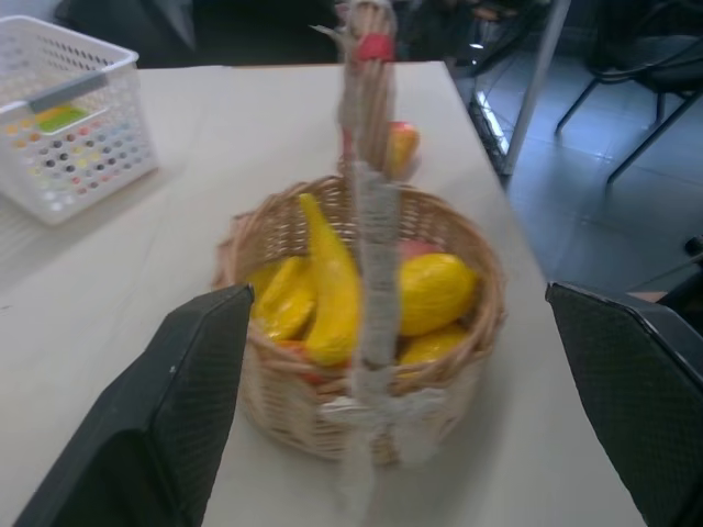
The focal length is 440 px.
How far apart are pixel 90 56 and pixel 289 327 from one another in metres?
0.475

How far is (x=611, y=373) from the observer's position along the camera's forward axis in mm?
78

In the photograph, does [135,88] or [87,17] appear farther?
[87,17]

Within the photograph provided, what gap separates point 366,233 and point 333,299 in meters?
0.156

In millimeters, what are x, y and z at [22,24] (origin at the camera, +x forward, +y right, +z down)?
(560, -430, -315)

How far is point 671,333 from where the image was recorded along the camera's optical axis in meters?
0.068

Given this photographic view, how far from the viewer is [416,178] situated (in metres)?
0.528

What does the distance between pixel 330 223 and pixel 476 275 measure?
0.409 feet

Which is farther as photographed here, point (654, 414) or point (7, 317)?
point (7, 317)

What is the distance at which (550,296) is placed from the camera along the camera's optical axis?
102mm

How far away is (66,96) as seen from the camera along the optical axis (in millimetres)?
395

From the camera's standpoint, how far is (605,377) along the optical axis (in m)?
0.080

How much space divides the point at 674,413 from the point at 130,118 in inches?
21.01

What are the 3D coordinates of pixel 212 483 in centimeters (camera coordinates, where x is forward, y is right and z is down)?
(7.4, -2.4, 3.8)

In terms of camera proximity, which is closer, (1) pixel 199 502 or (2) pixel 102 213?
(1) pixel 199 502

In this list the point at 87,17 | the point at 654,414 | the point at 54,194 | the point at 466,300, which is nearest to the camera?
the point at 654,414

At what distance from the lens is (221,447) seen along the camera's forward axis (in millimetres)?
77

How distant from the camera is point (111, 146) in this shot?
469mm

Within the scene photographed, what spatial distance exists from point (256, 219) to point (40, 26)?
50.8 cm

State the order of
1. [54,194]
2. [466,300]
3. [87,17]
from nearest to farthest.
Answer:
[466,300]
[54,194]
[87,17]

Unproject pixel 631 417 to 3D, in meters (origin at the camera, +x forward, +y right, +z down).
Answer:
(0.072, 0.047, 0.026)

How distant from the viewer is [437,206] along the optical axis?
33.6cm

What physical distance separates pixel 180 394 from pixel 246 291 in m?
0.035
